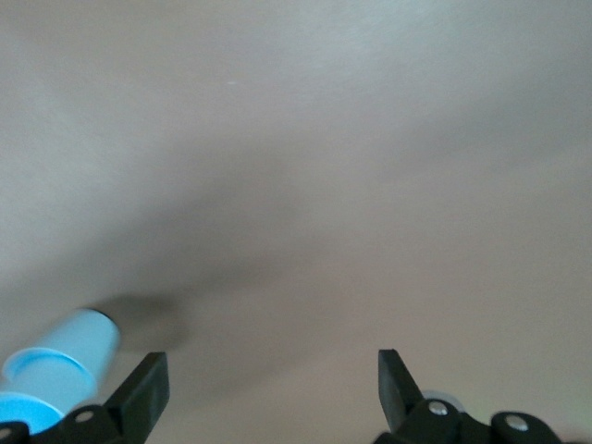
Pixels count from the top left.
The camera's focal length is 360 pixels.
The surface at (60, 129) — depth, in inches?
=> 13.1 inches
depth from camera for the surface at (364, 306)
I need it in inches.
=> 16.3 inches
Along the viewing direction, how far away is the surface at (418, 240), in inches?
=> 15.4 inches
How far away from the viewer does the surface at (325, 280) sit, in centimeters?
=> 40.2 centimeters
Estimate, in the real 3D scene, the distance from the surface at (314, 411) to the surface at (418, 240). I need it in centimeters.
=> 26.0 centimeters
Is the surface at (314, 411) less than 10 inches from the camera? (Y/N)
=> N
